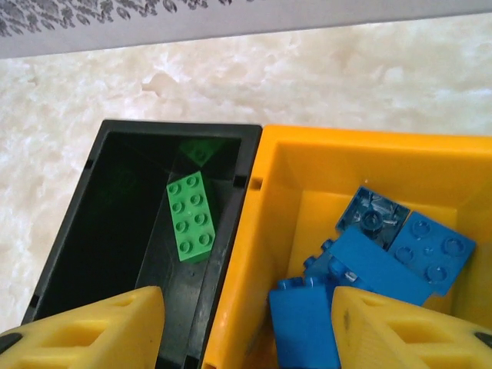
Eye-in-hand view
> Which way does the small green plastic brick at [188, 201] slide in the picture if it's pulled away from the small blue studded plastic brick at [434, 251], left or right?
Left
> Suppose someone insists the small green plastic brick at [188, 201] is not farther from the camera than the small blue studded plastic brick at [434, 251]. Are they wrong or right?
Wrong
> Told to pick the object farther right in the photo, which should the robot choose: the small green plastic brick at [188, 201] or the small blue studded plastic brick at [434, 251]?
The small blue studded plastic brick
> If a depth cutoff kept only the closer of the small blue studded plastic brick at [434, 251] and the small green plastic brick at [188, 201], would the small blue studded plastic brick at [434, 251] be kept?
Yes
